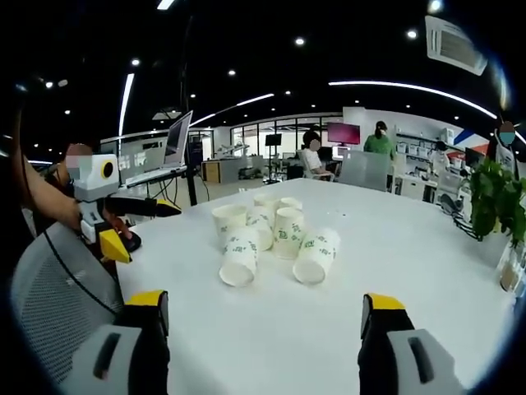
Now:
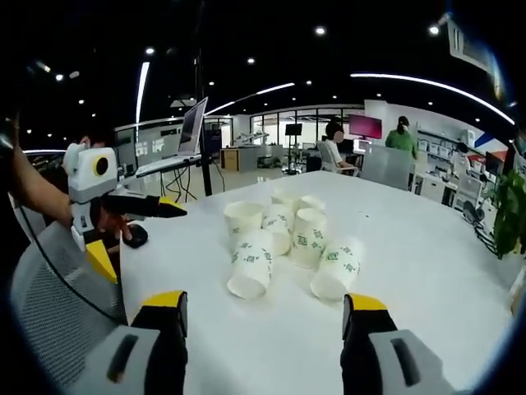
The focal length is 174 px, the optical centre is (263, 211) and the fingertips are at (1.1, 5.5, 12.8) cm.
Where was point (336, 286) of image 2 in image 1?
[315, 268]
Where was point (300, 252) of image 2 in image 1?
[281, 245]
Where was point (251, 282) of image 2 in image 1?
[241, 269]
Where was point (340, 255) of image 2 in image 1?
[316, 242]
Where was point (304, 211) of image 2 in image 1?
[283, 210]
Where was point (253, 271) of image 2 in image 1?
[242, 259]
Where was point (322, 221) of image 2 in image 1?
[299, 217]
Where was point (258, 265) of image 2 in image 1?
[245, 254]
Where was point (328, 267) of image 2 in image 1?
[306, 253]
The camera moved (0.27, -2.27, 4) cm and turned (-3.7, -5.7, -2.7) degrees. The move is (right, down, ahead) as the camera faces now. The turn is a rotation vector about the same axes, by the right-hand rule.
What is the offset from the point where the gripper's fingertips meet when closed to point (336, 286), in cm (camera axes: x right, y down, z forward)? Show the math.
Same point in image 1: (315, 268)
Lens distortion: too large to triangulate
Estimated depth ≈ 18.7 cm
Right of the camera ≈ 9.0 cm
Down from the camera ≈ 9.2 cm
From the fingertips = (right, down, depth) - fingertips = (9.0, 9.2, 18.7) - (1.1, 5.5, 12.8) = (7.9, 3.7, 5.9) cm
Would closing now pinch that exact spot? no
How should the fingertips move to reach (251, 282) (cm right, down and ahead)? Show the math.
Same point in image 1: (241, 269)
Lens distortion: too large to triangulate
Estimated depth ≈ 20.1 cm
Right of the camera ≈ -1.5 cm
Down from the camera ≈ 8.7 cm
From the fingertips = (right, down, depth) - fingertips = (-1.5, 8.7, 20.1) - (1.1, 5.5, 12.8) = (-2.6, 3.2, 7.3) cm
Would closing now pinch that exact spot? no
